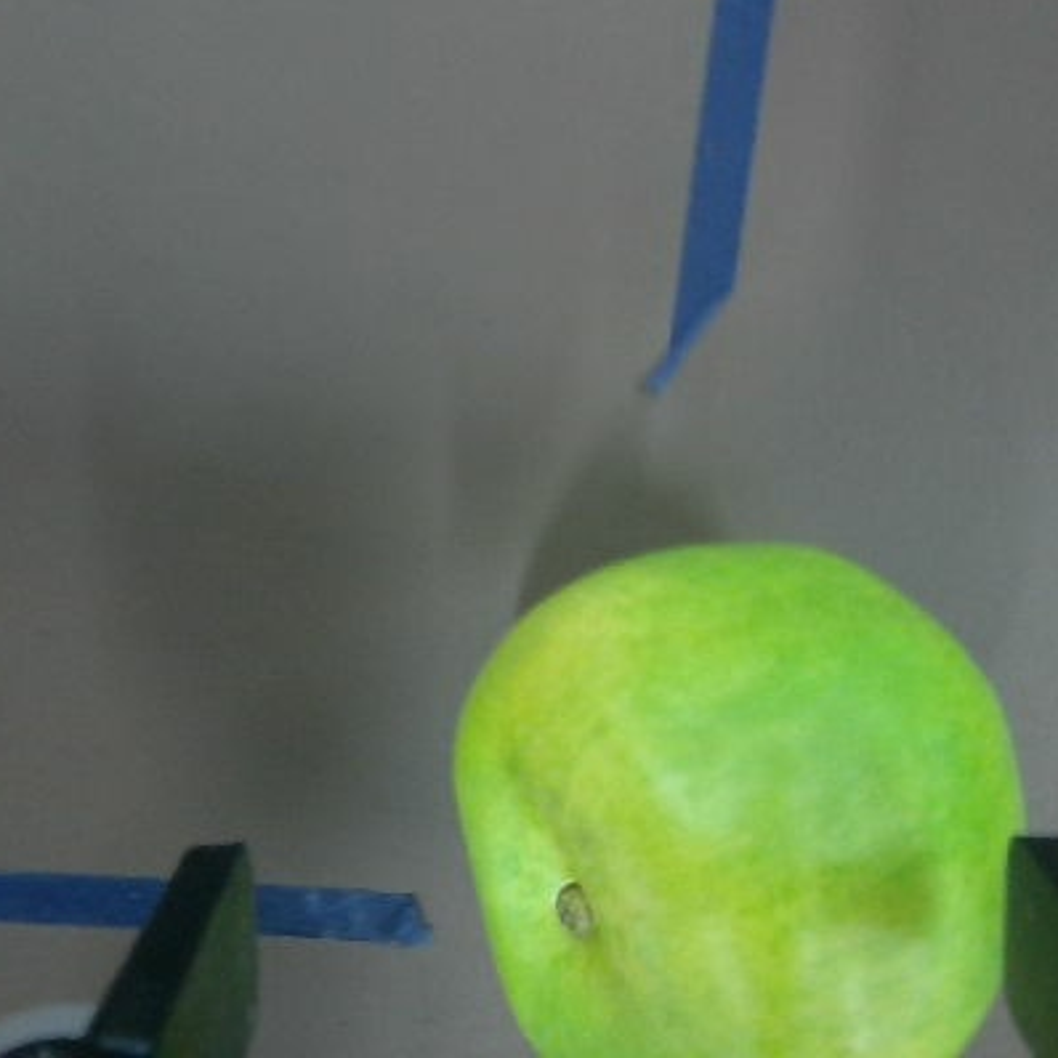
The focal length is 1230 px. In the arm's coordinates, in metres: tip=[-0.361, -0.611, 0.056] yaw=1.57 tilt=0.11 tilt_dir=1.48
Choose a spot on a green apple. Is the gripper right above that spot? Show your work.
Green apple: at (740, 780)
Going straight down, the gripper lands at: (621, 866)
Error right in the image ≈ 0.014 m
Error up in the image ≈ 0.014 m
Image right, in the arm's axes = (cos(yaw), sin(yaw)) = (cos(1.57), sin(1.57)) = (0.001, 1.000)
Image up, in the arm's axes = (-sin(yaw), cos(yaw)) = (-1.000, 0.001)
Move = error right × image right + error up × image up = 0.014 × (0.001, 1.000) + 0.014 × (-1.000, 0.001) = (-0.014, 0.014) m
Target = tip + move = (-0.361, -0.611) + (-0.014, 0.014) = (-0.375, -0.597) m
Distance to move = √((-0.014)² + 0.014²) = 0.01980 m
Lined up (within 0.02 m)? 0.01980 < 0.02, so yes
